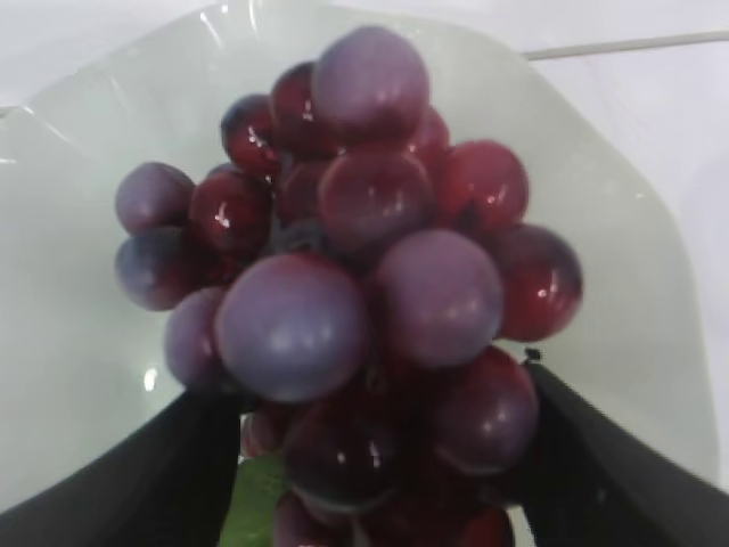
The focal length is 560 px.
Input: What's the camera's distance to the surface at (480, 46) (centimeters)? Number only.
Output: 22.9
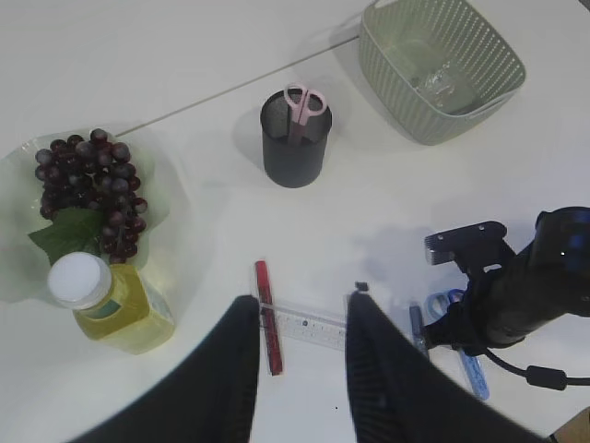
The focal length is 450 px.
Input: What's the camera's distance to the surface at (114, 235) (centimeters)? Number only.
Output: 52.0
